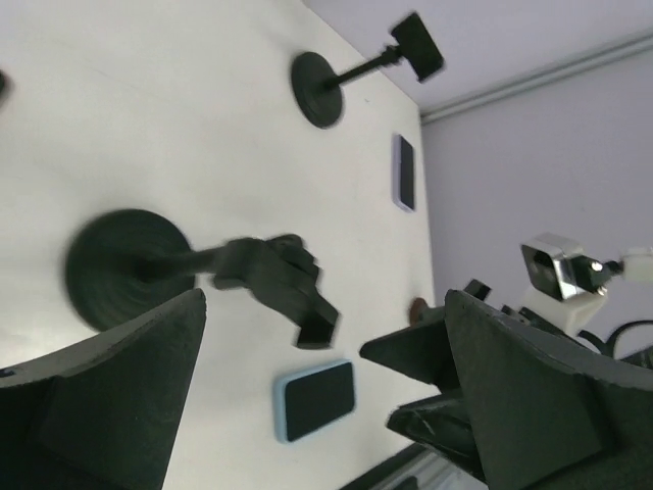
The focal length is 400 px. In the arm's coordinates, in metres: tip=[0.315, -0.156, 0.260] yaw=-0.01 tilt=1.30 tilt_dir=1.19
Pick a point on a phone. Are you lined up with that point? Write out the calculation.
Phone: at (313, 397)
Spot straight below the gripper: (61, 320)
Error right in the image ≈ 0.285 m
Error up in the image ≈ -0.079 m
Image right, in the arm's axes = (cos(yaw), sin(yaw)) = (cos(-0.01), sin(-0.01)) = (1.000, -0.010)
Image up, in the arm's axes = (-sin(yaw), cos(yaw)) = (0.010, 1.000)
Move = error right × image right + error up × image up = 0.285 × (1.000, -0.010) + (-0.079) × (0.010, 1.000) = (0.284, -0.082) m
Target = tip + move = (0.315, -0.156) + (0.284, -0.082) = (0.599, -0.238) m
Distance to move = √(0.284² + (-0.082)²) = 0.296 m
Lined up (within 0.02 m)? 0.296 ≥ 0.02, so no
